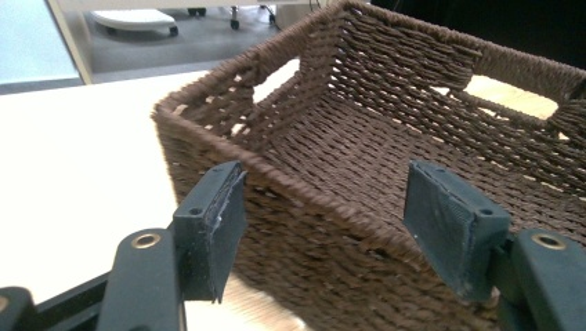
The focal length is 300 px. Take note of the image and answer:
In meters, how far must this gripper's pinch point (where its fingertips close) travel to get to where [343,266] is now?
0.07

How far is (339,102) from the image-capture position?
371 millimetres

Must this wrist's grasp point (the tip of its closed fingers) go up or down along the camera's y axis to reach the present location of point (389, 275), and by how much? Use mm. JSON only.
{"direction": "down", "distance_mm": 46}

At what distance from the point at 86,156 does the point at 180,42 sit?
1611mm

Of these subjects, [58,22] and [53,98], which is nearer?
[53,98]

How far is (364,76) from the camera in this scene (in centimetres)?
35.7

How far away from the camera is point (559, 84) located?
259mm

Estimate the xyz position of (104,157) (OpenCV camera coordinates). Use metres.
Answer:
(-0.175, -0.006, 0.278)

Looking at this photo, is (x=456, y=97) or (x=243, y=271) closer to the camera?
(x=243, y=271)

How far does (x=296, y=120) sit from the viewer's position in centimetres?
33.3

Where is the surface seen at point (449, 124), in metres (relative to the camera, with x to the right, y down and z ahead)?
(0.174, -0.044, 0.328)

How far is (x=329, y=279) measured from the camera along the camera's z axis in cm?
16.5

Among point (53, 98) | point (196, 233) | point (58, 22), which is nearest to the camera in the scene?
point (196, 233)

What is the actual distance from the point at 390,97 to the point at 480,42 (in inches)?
3.94

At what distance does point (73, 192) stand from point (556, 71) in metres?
0.42

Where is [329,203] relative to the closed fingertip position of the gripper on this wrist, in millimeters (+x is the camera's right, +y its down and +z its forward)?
(7, 11, 27)

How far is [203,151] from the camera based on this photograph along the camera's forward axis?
0.16 metres

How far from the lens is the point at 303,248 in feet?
0.53

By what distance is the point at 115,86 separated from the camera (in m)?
0.36

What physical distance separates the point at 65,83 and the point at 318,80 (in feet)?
4.37

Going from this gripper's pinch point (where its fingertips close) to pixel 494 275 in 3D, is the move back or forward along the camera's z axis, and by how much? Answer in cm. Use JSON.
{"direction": "back", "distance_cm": 4.2}

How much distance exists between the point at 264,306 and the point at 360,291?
77 mm

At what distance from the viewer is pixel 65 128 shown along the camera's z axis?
29.8 cm

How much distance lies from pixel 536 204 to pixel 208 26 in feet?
6.42

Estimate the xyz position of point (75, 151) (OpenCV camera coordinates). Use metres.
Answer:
(-0.204, -0.013, 0.279)

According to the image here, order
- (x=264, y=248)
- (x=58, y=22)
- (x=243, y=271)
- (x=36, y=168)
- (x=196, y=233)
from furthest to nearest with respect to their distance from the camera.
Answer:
(x=58, y=22)
(x=36, y=168)
(x=243, y=271)
(x=264, y=248)
(x=196, y=233)

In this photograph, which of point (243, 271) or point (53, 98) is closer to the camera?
point (243, 271)
